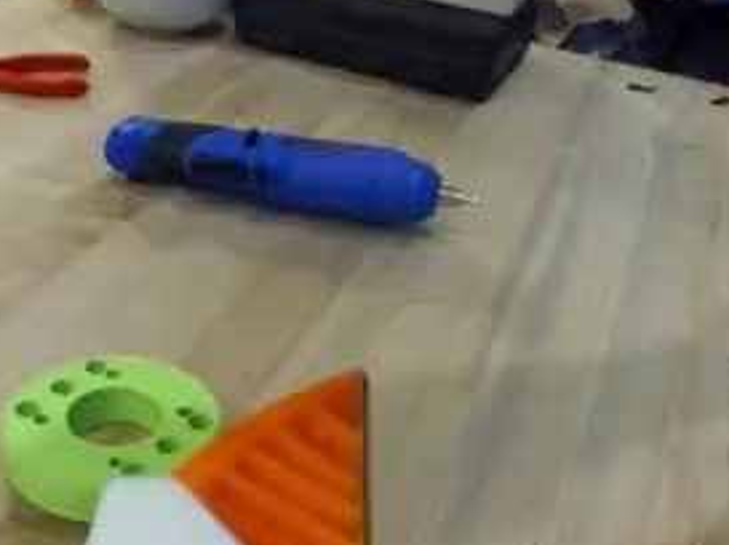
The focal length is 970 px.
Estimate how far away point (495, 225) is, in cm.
62.1
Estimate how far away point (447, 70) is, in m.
0.781
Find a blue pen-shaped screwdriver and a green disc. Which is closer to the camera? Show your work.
Blue pen-shaped screwdriver: at (353, 183), depth: about 57.2 cm
Green disc: at (110, 418), depth: about 41.5 cm
Comparison: 41.5 < 57.2
Closer to the camera: green disc
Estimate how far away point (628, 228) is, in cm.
64.0
